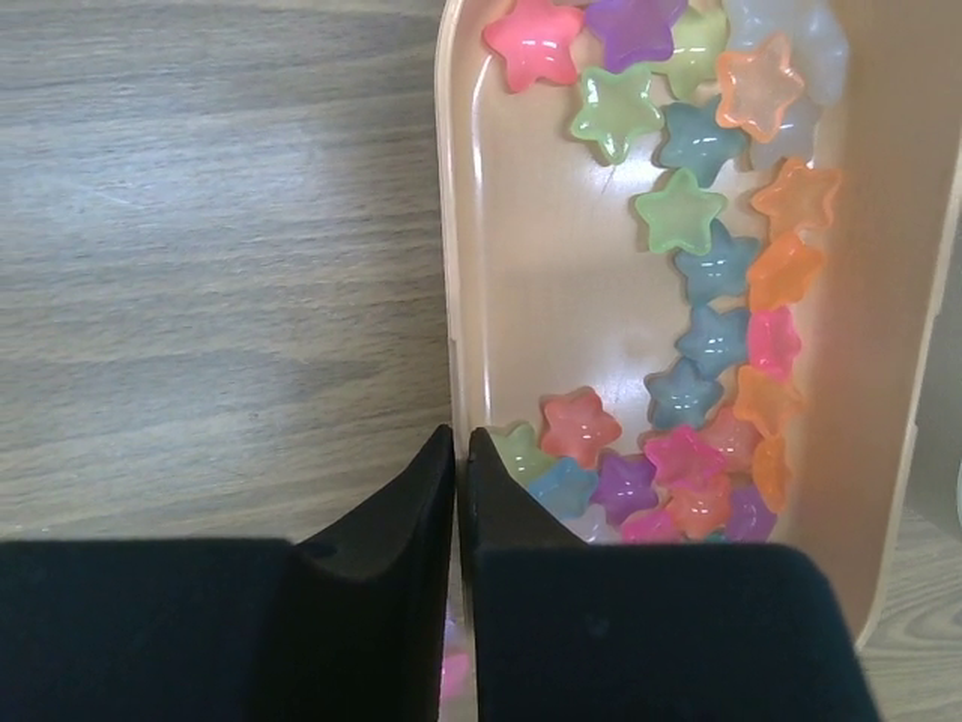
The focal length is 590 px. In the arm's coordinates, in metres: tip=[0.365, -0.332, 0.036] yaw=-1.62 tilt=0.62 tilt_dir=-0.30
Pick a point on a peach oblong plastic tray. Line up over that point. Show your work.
Peach oblong plastic tray: at (562, 304)
Where the gripper would land: (451, 417)
Error right in the image ≈ 0.029 m
Error up in the image ≈ 0.032 m
Image right, in the arm's axes = (cos(yaw), sin(yaw)) = (cos(-1.62), sin(-1.62)) = (-0.049, -0.999)
Image up, in the arm's axes = (-sin(yaw), cos(yaw)) = (0.999, -0.049)
Move = error right · image right + error up · image up = 0.029 · (-0.049, -0.999) + 0.032 · (0.999, -0.049) = (0.031, -0.031) m
Target = tip + move = (0.365, -0.332) + (0.031, -0.031) = (0.396, -0.363) m
Length of the move = √(0.031² + (-0.031)²) = 0.044 m
Lined up already (within 0.02 m)? 0.044 ≥ 0.02, so no
